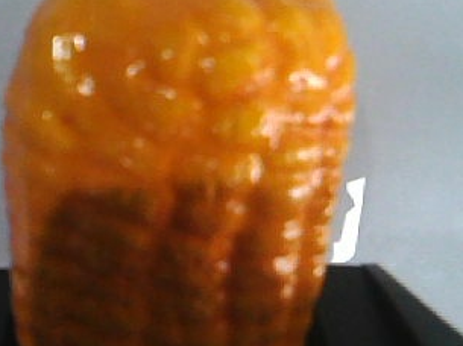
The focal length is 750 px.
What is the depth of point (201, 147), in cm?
8.1
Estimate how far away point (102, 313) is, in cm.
8.8
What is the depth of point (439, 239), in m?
0.14
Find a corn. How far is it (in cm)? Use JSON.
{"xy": [178, 102], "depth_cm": 8.0}
